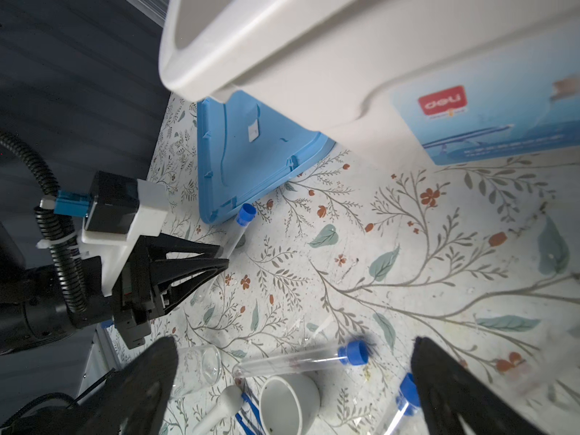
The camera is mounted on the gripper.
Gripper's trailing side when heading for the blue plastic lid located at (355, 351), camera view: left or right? left
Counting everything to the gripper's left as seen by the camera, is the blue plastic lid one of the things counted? no
